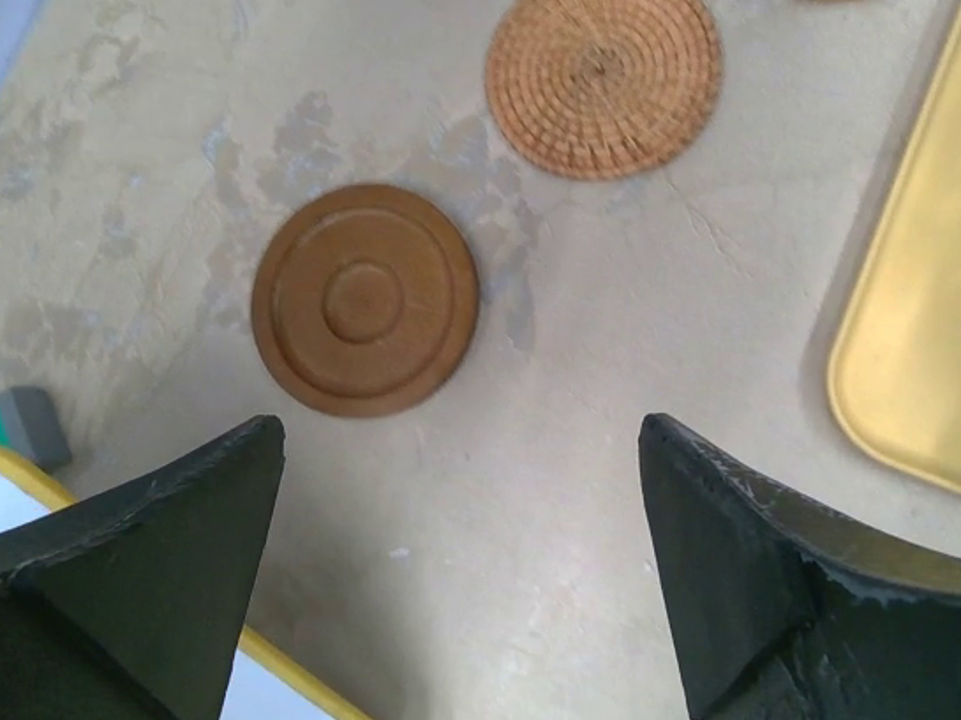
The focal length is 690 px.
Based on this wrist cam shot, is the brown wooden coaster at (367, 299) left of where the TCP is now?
Yes.
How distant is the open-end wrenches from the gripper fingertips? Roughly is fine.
Open-end wrenches not visible.
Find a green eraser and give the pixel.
(13, 419)
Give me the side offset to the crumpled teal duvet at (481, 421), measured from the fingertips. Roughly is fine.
No crumpled teal duvet in this image.
